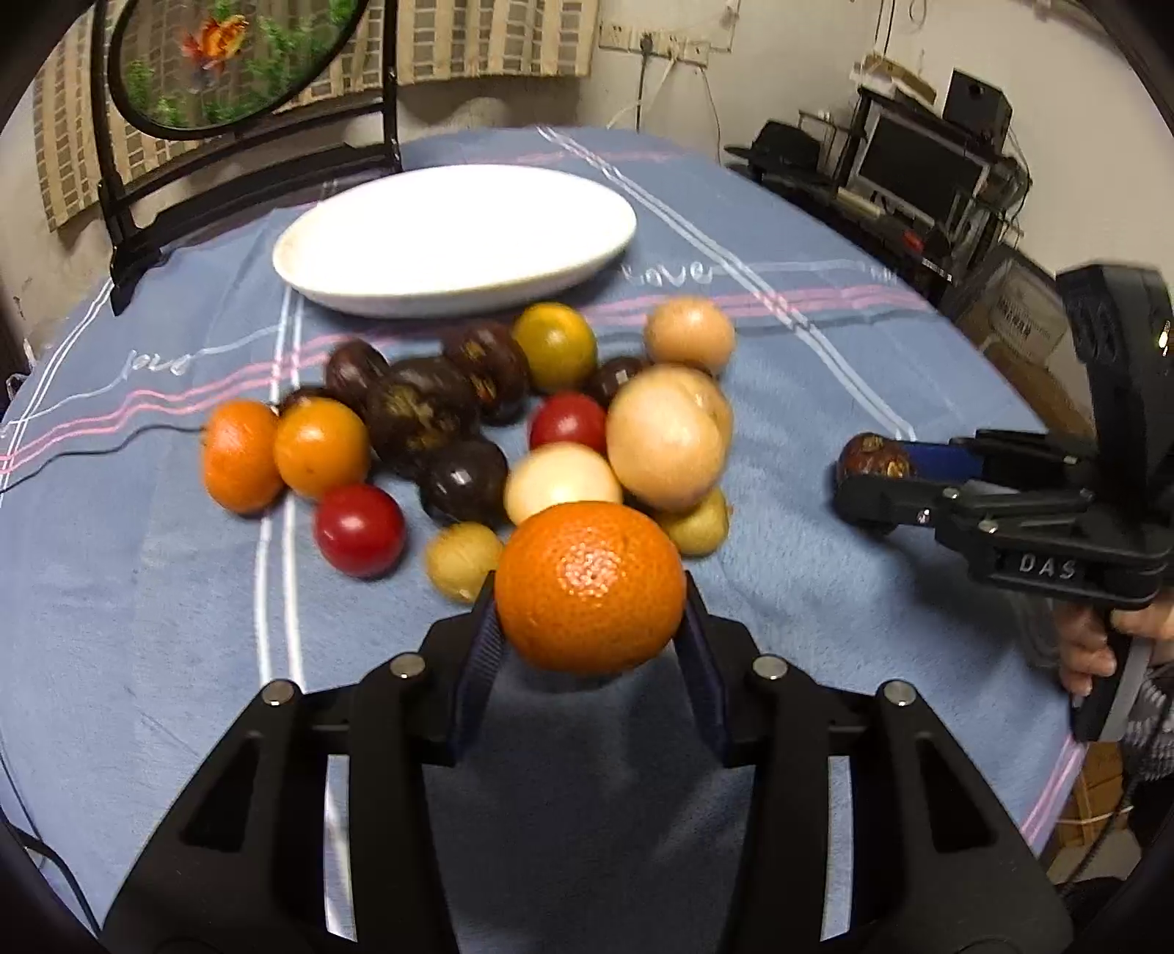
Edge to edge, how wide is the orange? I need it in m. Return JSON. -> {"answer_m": 0.044}
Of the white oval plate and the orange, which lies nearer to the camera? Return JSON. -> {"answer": "orange"}
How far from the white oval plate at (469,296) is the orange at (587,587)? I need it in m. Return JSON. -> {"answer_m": 0.163}
